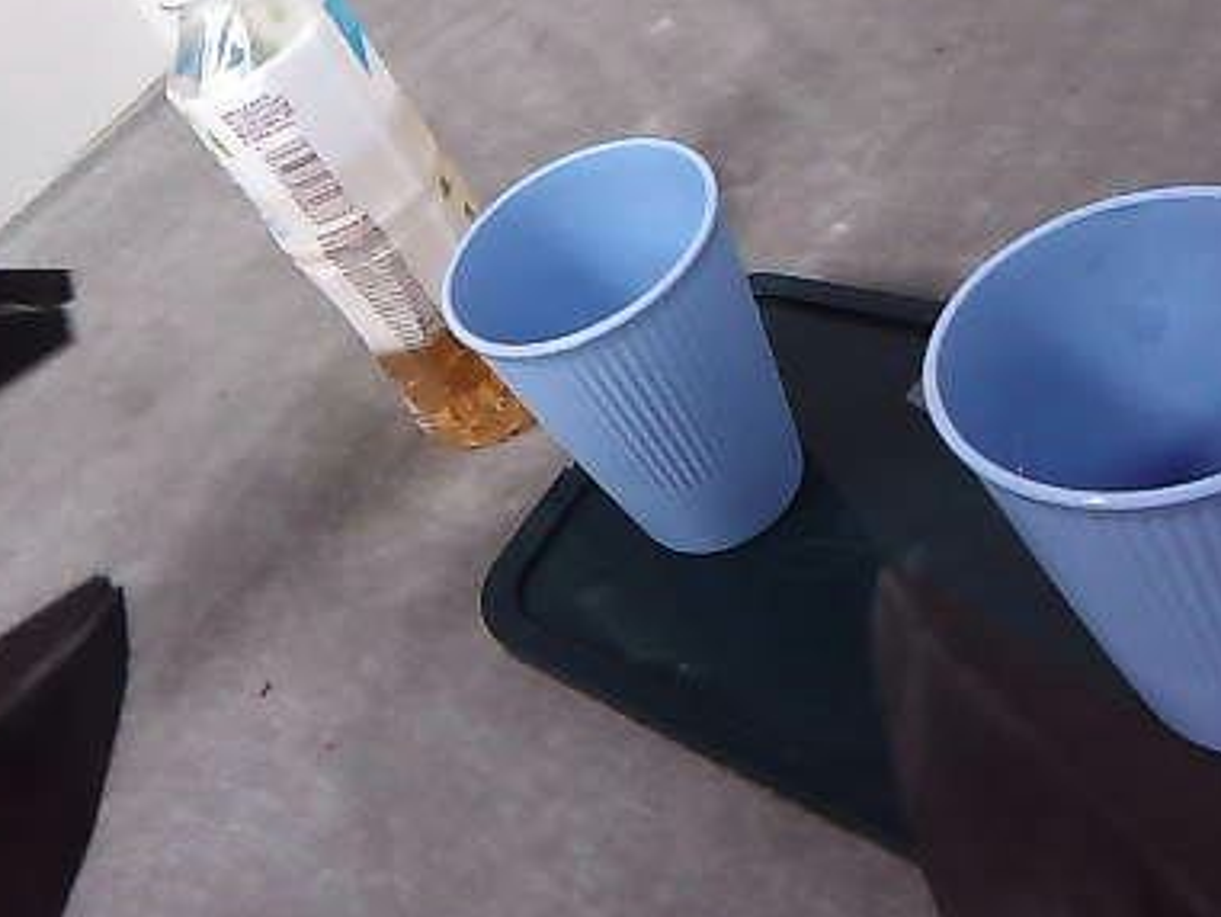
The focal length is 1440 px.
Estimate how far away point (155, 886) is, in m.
0.433
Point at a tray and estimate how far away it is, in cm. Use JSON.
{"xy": [738, 649], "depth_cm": 38.9}
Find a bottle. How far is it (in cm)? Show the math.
Pixel: (283, 84)
Edge pixels: (270, 228), (418, 115)
Apparent size = sqrt((418 - 270)^2 + (228 - 115)^2) = 186 px
Physical size: about 5.6 cm
Depth = focal length * physical size / apparent size = 1440 * 5.6 / 186 = 43.4 cm
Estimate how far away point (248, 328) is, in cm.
63.6
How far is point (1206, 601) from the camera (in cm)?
26.6
